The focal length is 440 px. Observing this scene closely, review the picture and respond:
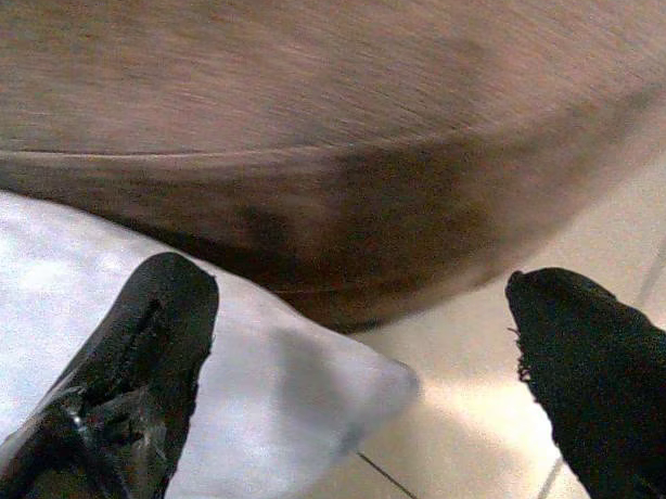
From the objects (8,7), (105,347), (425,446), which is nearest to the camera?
(105,347)

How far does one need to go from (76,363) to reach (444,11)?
12.7cm

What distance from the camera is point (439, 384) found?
433 mm

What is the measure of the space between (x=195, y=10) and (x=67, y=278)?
0.096 m

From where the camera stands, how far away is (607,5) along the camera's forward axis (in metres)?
0.132

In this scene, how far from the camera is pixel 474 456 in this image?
40.8cm

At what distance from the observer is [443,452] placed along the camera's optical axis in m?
0.412

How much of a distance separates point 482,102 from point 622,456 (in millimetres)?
104

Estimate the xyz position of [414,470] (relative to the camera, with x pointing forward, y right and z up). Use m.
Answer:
(0.409, 0.076, -0.205)

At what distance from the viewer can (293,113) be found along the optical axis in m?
0.135

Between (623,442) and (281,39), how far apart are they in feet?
0.409

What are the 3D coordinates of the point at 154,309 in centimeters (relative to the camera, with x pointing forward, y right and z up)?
(7.2, -2.9, -1.0)

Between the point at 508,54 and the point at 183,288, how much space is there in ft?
0.381

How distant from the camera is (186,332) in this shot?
7.8 cm

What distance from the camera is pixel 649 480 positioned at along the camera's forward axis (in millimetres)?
66

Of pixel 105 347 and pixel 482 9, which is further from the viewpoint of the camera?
pixel 482 9

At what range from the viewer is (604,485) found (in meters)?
0.072

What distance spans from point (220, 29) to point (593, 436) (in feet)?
0.437

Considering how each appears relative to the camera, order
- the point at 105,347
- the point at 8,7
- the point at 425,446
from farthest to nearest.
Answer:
the point at 425,446 > the point at 8,7 > the point at 105,347

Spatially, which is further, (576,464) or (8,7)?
(8,7)

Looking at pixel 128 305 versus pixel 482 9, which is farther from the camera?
pixel 482 9

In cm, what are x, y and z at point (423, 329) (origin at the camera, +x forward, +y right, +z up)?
(45.2, 9.3, -8.2)

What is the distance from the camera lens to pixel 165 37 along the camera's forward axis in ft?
0.418
